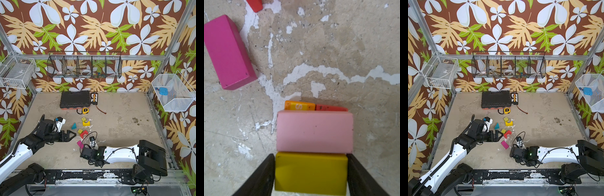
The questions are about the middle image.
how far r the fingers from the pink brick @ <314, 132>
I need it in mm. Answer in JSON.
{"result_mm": 27}
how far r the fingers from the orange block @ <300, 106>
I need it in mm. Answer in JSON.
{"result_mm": 44}
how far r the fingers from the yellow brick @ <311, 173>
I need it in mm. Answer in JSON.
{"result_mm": 10}
